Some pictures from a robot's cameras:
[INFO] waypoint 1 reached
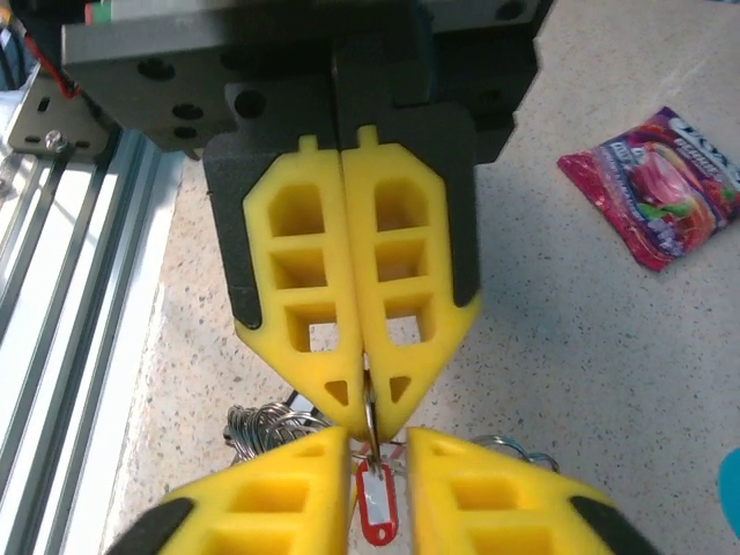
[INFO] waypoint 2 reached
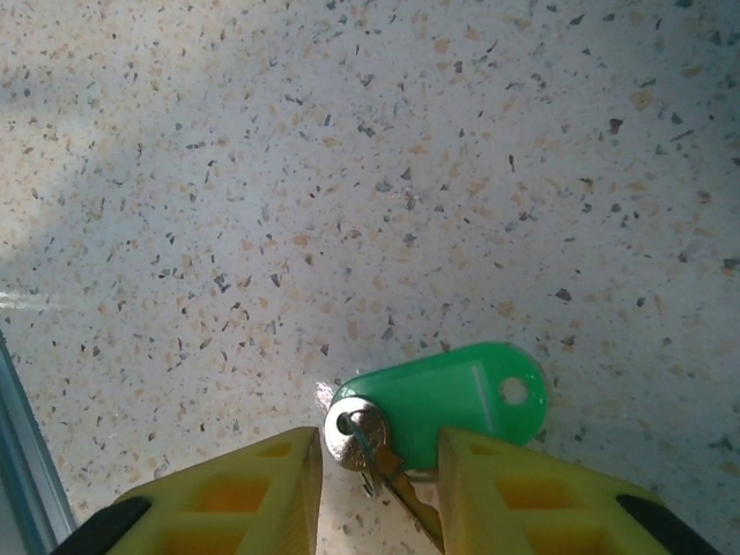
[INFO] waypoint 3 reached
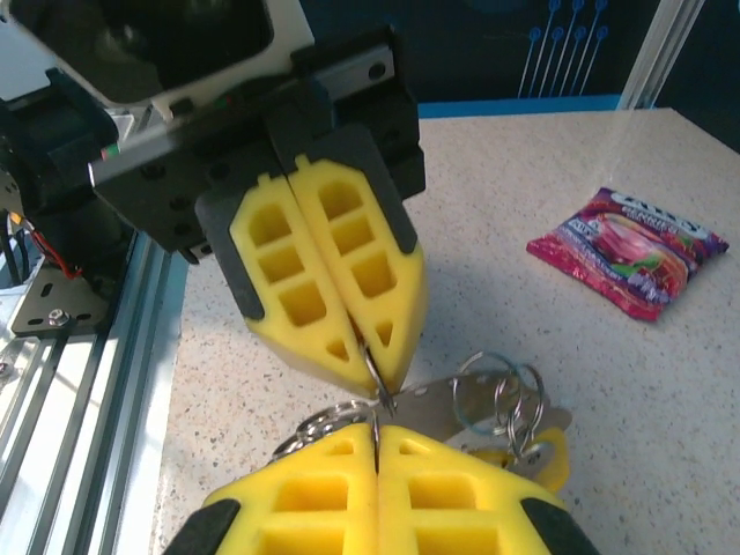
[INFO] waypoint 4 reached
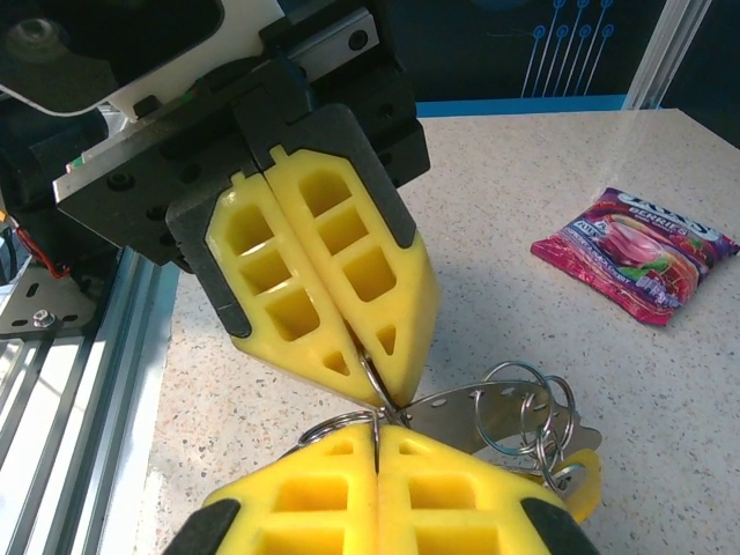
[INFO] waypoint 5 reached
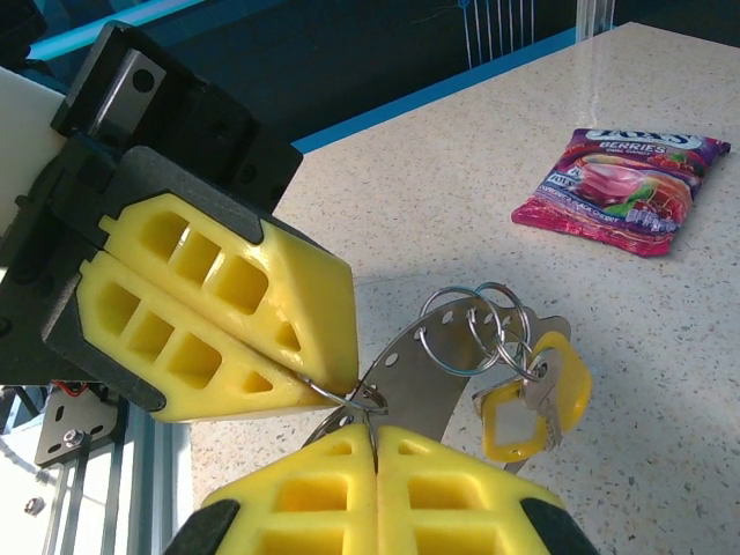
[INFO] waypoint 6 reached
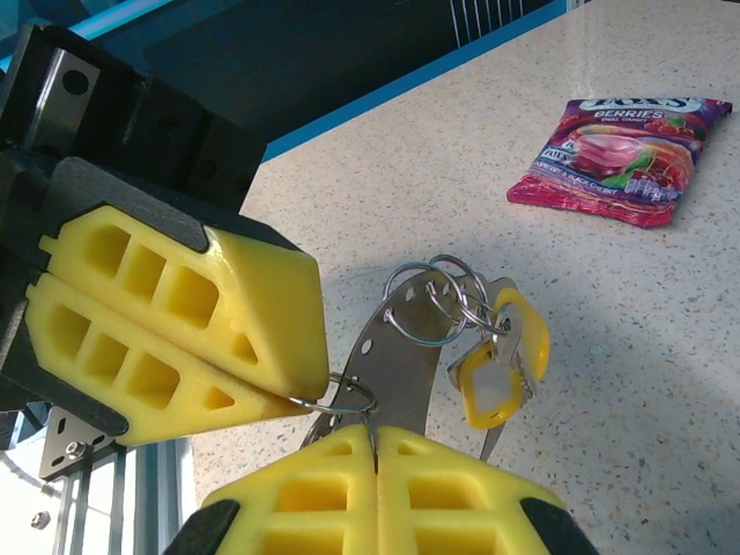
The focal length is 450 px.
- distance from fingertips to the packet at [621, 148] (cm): 36.5
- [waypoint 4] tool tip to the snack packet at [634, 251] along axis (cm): 30.3
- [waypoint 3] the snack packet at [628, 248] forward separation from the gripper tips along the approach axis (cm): 31.7
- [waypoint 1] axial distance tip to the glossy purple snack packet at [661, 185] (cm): 31.3
